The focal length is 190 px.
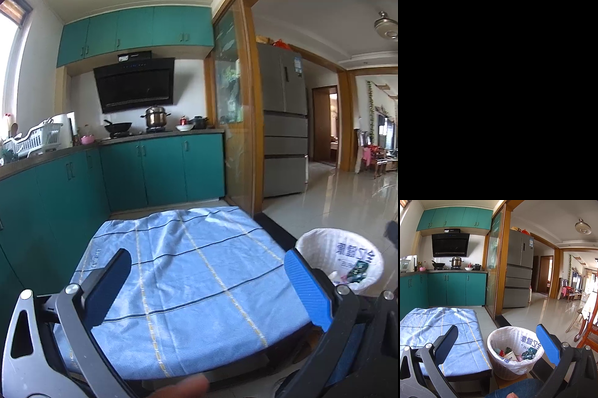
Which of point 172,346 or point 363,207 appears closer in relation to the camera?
point 172,346

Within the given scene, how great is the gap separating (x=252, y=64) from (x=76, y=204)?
165.5 cm

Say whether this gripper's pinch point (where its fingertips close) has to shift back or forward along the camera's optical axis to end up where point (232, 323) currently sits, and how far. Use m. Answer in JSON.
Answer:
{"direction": "forward", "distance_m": 0.130}

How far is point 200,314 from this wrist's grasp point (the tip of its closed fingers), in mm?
231

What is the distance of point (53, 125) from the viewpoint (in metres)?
0.808

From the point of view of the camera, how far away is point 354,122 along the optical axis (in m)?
2.819

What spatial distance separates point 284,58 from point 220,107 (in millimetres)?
1018

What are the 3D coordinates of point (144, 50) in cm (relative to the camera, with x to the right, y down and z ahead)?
(-62.7, -162.3, 151.7)

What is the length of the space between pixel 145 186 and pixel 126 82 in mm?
1206

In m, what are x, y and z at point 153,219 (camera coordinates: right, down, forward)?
(-0.163, 0.071, 0.649)

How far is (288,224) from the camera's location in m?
1.525

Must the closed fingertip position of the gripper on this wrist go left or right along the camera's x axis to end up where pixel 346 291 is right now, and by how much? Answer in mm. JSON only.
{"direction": "right", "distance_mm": 65}

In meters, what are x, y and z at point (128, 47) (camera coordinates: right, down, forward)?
(-0.771, -1.588, 1.400)

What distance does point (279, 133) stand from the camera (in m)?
1.833

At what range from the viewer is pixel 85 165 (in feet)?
4.153

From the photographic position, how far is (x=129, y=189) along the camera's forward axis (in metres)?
1.838

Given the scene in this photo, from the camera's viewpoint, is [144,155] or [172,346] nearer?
[172,346]

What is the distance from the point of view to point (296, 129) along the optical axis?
185.6cm

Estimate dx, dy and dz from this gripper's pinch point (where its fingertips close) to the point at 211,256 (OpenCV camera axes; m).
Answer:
(0.025, 0.108, 0.315)

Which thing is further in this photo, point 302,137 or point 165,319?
point 302,137

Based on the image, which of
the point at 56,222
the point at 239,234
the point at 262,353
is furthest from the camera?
the point at 56,222

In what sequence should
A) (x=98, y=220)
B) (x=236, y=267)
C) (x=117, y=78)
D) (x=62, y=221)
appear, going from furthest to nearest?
1. (x=117, y=78)
2. (x=98, y=220)
3. (x=62, y=221)
4. (x=236, y=267)

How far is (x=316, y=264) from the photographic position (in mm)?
530

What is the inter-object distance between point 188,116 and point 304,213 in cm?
176.0

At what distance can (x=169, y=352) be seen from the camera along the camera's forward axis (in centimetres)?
21.3

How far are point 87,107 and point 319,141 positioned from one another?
16.710 ft

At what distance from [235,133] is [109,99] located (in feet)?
4.955
